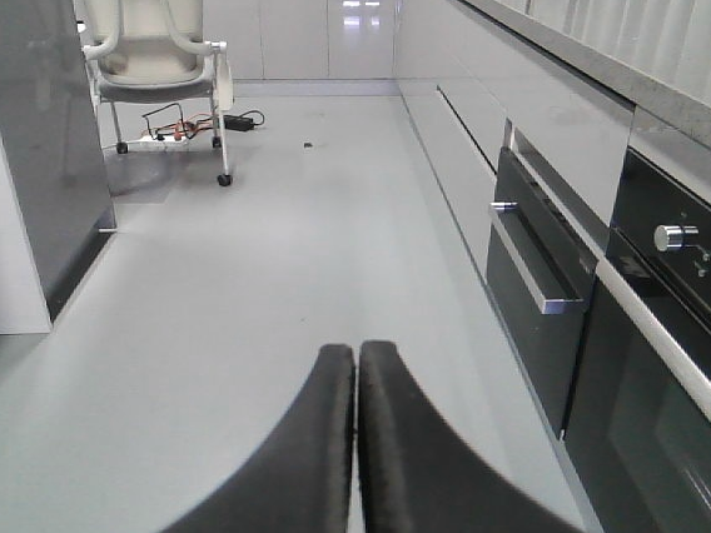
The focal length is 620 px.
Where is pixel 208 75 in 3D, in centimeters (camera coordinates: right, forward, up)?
(-58.1, 241.8, 75.4)

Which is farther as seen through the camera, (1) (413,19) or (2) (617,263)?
(1) (413,19)

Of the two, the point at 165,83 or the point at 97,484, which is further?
the point at 165,83

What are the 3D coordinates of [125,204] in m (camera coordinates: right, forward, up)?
(-0.892, 2.402, 0.241)

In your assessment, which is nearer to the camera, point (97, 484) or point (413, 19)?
point (97, 484)

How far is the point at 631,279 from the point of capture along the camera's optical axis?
2.731 ft

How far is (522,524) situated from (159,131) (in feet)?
10.853

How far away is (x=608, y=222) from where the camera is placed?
908mm

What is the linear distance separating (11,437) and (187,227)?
3.366 ft

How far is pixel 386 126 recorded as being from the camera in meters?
3.275

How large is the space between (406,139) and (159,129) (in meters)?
1.265

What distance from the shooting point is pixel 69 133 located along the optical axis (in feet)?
6.013

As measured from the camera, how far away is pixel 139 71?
7.635 ft

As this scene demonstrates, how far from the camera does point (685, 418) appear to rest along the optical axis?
724 millimetres

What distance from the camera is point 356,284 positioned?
1.885 meters

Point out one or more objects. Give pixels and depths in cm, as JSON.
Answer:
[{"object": "white chair", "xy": [150, 54], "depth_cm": 229.4}, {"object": "drawer handle", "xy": [523, 267], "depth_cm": 123.6}]

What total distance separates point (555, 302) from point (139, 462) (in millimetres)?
883

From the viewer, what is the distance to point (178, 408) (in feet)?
4.680
